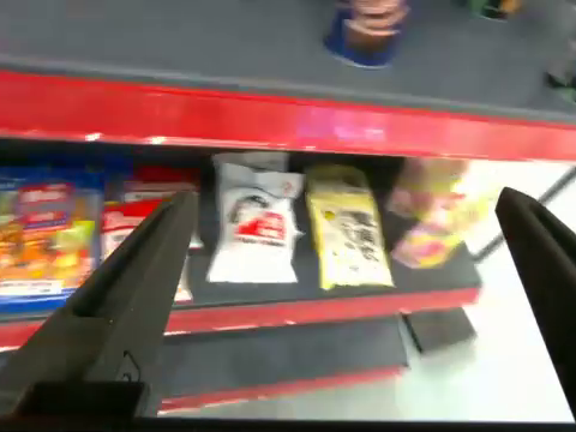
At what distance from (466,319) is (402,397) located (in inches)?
17.96

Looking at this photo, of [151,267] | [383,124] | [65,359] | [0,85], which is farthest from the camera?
[383,124]

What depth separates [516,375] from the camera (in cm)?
139.9

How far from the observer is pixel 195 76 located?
280mm

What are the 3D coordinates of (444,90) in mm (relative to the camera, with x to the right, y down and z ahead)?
(139, -112, 340)

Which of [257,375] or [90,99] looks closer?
[90,99]

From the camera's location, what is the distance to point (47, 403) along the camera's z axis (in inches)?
2.52

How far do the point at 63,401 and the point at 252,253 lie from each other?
61.4 centimetres

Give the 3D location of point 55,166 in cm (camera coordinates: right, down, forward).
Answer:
(-39.5, -8.5, 69.5)

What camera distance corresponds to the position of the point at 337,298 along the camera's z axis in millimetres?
696

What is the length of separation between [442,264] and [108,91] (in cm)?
72.4

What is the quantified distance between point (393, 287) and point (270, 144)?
1.712 ft

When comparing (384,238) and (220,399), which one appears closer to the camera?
(384,238)

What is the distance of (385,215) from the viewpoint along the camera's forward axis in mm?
852

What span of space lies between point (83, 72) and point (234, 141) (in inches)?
4.20

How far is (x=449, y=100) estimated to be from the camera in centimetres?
33.0

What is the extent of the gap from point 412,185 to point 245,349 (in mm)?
661

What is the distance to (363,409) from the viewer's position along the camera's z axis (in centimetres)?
121.7

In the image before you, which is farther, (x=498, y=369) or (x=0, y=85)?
(x=498, y=369)

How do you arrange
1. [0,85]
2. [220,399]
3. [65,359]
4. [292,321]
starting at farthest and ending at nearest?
[220,399]
[292,321]
[0,85]
[65,359]

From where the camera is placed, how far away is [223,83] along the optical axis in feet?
0.926

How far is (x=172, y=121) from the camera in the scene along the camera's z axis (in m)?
0.286

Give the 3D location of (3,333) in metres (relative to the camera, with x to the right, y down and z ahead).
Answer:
(-0.399, 0.165, 0.577)
